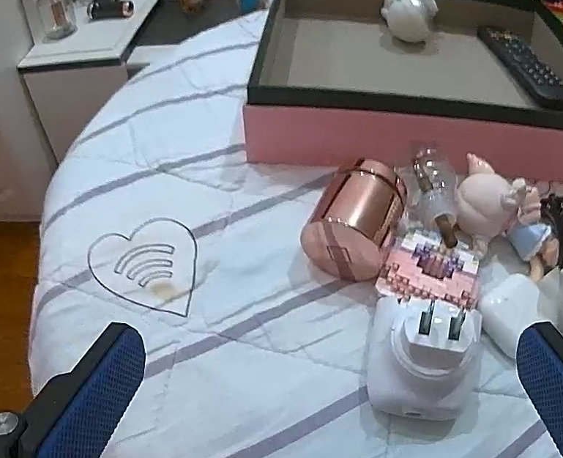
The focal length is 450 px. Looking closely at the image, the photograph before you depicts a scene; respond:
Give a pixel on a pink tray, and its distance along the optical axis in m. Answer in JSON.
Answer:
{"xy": [436, 133], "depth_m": 0.269}

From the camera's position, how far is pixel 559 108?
0.329 meters

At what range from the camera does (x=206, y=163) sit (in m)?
0.301

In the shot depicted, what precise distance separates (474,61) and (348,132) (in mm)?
208

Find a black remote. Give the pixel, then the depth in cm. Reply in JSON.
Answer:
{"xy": [528, 67], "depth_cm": 35.5}

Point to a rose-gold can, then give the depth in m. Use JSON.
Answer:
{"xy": [356, 220], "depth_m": 0.222}

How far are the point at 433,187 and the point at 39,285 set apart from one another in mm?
245

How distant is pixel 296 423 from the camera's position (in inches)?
7.67

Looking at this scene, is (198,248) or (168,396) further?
(198,248)

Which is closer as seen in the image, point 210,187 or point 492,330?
point 492,330

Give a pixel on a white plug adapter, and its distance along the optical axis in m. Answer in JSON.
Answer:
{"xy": [422, 363], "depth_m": 0.173}

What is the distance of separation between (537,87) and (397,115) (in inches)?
6.83

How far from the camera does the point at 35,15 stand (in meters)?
0.938

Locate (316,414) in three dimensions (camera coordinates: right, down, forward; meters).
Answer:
(0.015, 0.086, 0.198)

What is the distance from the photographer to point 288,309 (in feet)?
0.765

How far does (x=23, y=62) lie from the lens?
944mm

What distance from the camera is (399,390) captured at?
18.2 cm

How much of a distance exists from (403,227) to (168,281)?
134 millimetres

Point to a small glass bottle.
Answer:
[435,184]

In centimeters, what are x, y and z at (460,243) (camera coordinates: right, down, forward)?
(9.9, 0.9, 23.7)

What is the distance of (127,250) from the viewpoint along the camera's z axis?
255 mm

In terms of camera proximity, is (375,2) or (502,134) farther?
(375,2)

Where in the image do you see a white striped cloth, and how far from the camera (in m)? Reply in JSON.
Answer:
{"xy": [228, 301], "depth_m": 0.236}
